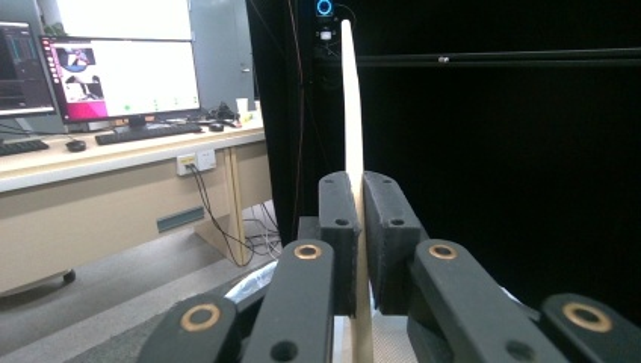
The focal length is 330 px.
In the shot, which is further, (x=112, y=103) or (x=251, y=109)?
(x=251, y=109)

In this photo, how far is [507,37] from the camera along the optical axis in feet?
2.930

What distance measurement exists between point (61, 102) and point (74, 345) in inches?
39.18

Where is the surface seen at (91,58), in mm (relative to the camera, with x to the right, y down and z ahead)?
(-992, -534, 1407)

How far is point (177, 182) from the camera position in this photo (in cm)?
143.4

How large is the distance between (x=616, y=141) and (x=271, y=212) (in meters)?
1.771

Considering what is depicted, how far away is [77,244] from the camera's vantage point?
1.225 m

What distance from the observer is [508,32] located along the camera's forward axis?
88.9cm

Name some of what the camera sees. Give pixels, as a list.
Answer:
- chopstick [349, 97]

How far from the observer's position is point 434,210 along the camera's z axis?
3.948 feet

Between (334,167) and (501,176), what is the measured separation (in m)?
0.699

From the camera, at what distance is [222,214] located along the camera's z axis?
1.630 meters

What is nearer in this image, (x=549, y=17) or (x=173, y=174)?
(x=549, y=17)

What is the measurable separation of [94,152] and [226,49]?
11.683ft

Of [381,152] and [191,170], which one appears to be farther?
[191,170]

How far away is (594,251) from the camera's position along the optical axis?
873 mm

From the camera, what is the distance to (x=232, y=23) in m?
4.344

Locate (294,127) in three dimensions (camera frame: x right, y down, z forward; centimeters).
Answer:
(-11.4, -22.9, 139.7)
